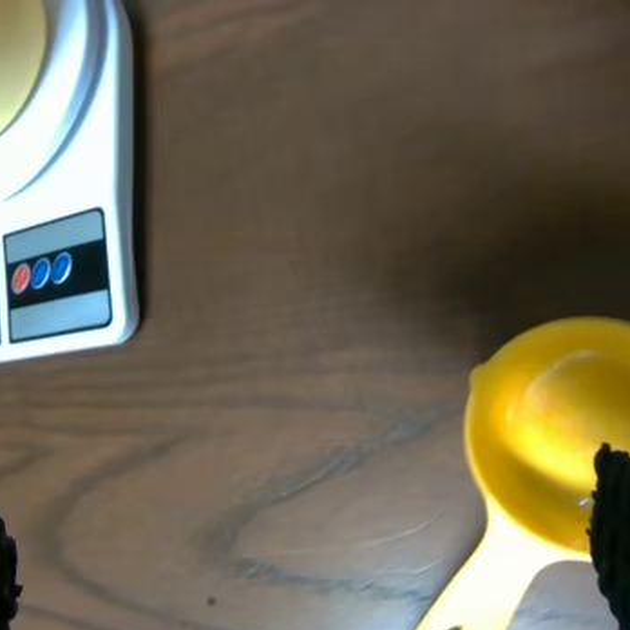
Is the scale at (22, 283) positioned to the left or right of the gripper in this frame?
left
I want to know how far the scale is from the camera. I need it in m. Leave out the unit.
0.290
How far must you still advance to be level with the yellow scoop at (589, 382)? I need it in m. Leave out the unit.
0.082
Compared with the jaws, is the yellow scoop at (589, 382) on the left or the right?
right
